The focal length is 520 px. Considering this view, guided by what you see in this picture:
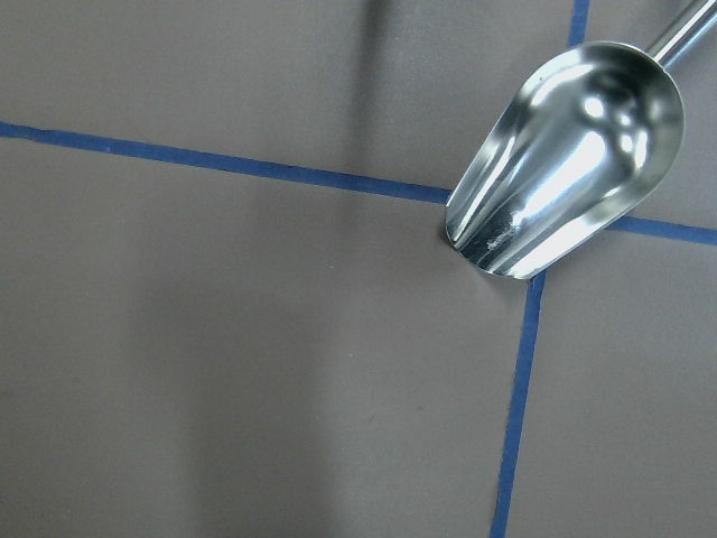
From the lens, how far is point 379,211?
337mm

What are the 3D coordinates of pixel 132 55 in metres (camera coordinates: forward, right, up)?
(0.336, -0.148, 0.138)

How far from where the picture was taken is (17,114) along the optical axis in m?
0.337

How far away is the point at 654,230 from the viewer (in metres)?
0.335

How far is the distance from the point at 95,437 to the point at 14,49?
260 mm

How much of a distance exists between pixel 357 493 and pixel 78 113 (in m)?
0.308

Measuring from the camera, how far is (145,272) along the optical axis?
33.8 centimetres

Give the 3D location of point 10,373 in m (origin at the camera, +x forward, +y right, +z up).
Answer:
(0.339, -0.229, -0.070)

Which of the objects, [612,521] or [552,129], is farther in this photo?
[612,521]

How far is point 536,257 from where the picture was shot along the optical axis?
32.0 centimetres

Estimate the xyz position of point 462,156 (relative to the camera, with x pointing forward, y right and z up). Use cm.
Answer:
(33.6, 6.6, 7.2)

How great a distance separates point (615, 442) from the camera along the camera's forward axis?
337 millimetres

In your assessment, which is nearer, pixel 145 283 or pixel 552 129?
pixel 552 129

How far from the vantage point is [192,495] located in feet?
1.113

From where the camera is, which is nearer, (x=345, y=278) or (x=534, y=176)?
(x=534, y=176)

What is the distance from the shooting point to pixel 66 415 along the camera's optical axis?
0.339 m

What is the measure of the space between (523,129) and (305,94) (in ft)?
0.456

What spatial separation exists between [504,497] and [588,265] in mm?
161

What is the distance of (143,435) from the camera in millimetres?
339

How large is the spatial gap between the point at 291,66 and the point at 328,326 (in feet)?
0.559

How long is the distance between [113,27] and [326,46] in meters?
0.139
